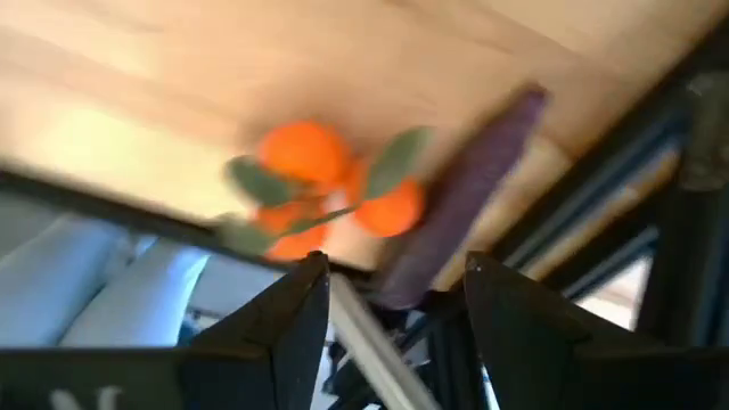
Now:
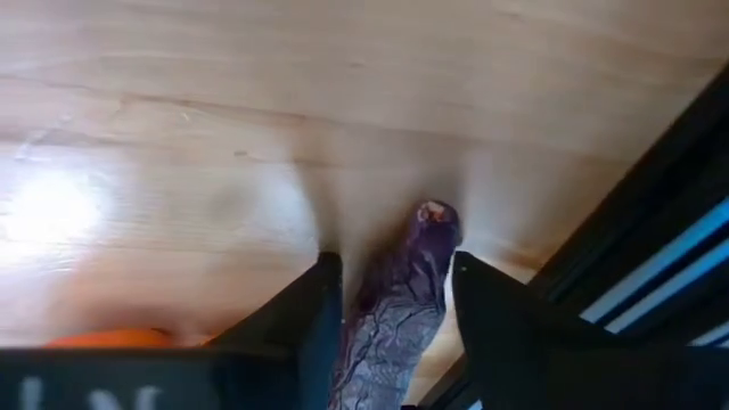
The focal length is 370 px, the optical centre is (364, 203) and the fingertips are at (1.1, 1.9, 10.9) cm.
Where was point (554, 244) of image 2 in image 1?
[586, 143]
